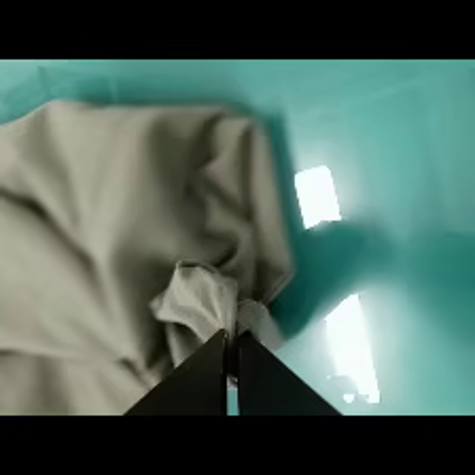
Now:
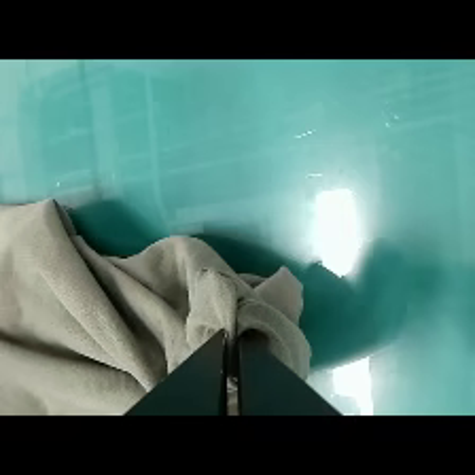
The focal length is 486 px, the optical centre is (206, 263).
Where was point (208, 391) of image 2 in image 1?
on the gripper
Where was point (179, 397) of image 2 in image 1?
on the gripper
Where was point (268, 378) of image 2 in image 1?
on the gripper
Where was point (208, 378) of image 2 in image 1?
on the gripper
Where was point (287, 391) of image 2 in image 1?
on the gripper
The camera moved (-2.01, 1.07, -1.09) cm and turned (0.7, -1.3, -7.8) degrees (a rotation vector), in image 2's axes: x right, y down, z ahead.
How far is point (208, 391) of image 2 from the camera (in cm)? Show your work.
Match in image 1: it moves with the camera, so can't triangulate
Depth ≈ 12.1 cm
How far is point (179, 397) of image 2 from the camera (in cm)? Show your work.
Match in image 1: it moves with the camera, so can't triangulate
Depth ≈ 11.5 cm
